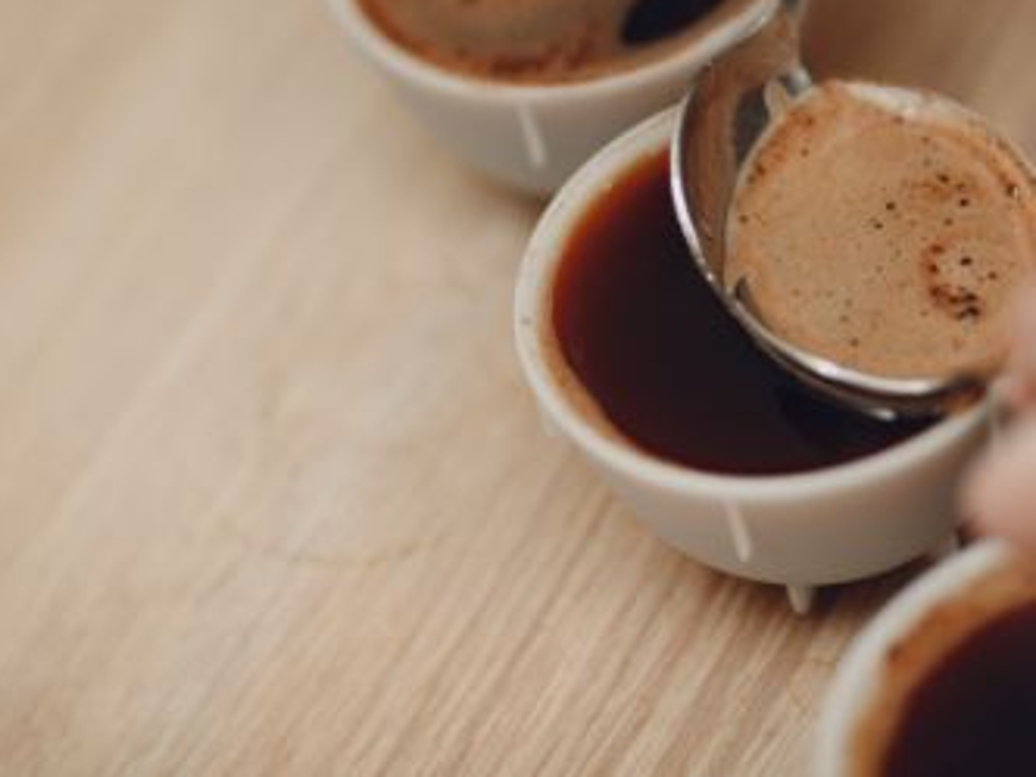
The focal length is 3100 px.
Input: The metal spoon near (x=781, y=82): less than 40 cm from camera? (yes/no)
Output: No
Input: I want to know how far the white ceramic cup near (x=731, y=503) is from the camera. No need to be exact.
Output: About 49 cm
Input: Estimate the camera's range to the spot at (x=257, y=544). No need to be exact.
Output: About 55 cm
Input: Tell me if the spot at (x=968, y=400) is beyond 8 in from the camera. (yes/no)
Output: Yes
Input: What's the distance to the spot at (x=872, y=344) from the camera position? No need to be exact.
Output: About 51 cm
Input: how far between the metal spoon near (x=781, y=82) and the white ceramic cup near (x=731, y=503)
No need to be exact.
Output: About 10 cm
